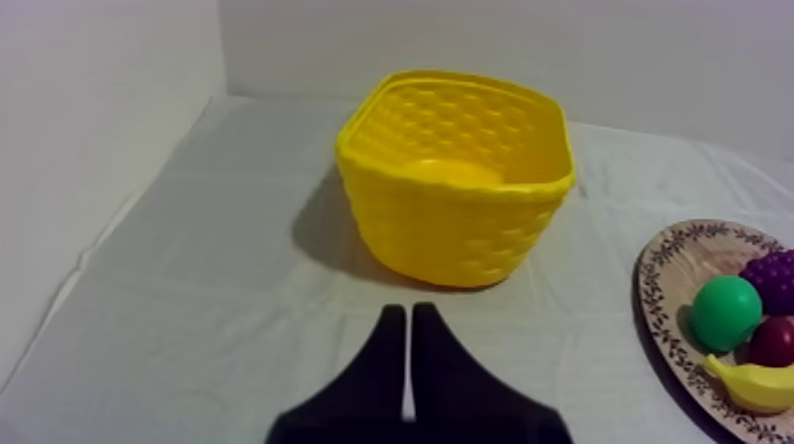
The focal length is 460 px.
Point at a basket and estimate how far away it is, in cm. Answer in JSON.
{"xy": [456, 162], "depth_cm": 54.2}
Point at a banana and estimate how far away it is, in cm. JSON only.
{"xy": [759, 386], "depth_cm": 25.6}
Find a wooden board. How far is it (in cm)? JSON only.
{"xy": [698, 250], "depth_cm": 43.0}
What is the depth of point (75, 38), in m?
0.33
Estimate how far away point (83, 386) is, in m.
0.28
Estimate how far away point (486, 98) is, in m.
0.49
